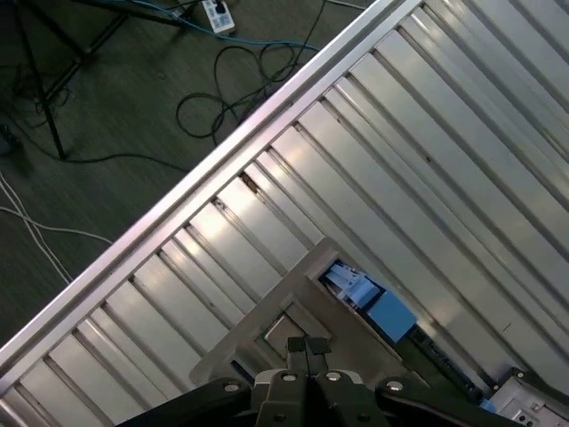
The distance between the lens and the spot at 168,239 is 37.5 cm.
The image puts the spot at 21,110 at a depth of 119.5 cm.
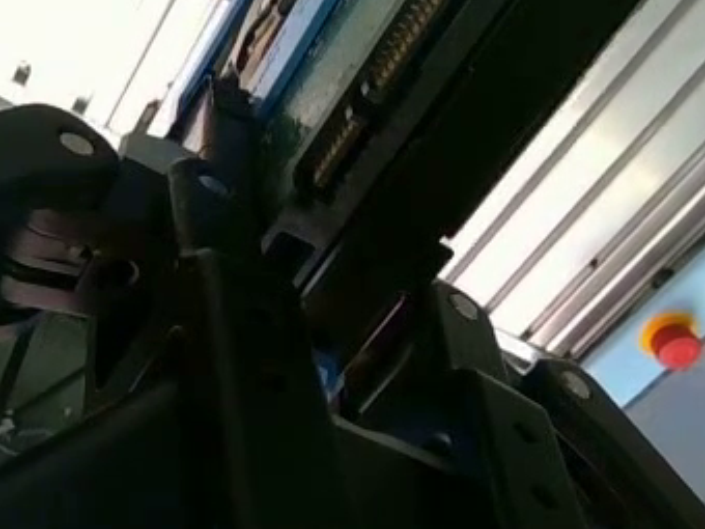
The distance between the lens and the spot at 426,52 is 11.3 cm.
The image puts the spot at 233,274 at a depth of 9.4 cm.
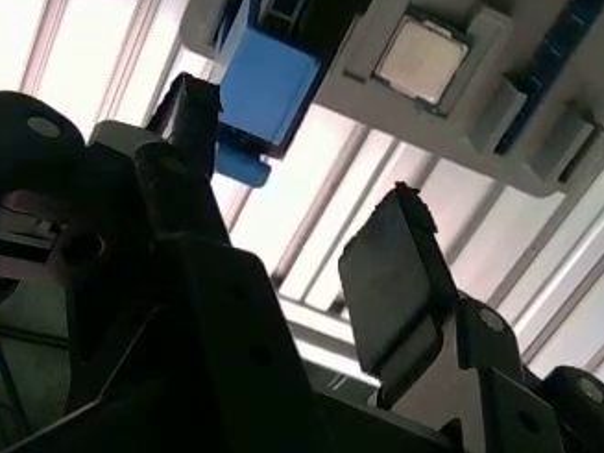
The distance between the lens and the spot at 427,220 is 14.8 cm.
The image puts the spot at 558,224 at a depth of 40.6 cm.
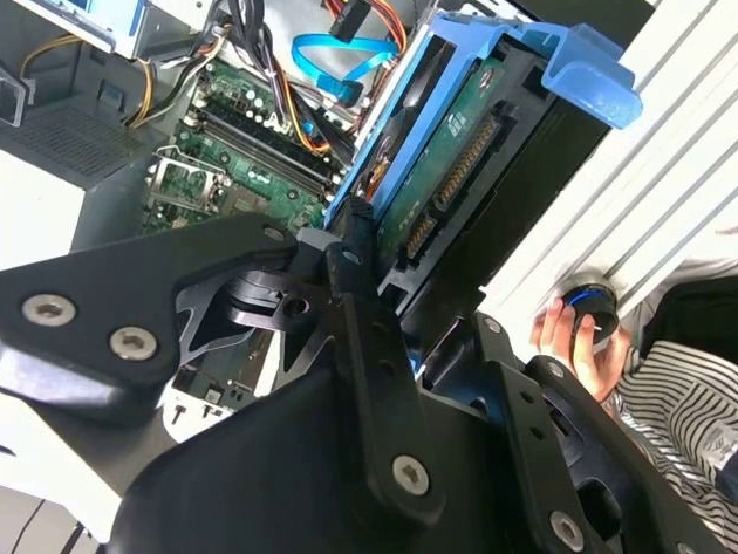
The distance between the lens and the spot at 616,212 is 49.2 cm.
The image puts the spot at 710,134 at a depth of 44.6 cm.
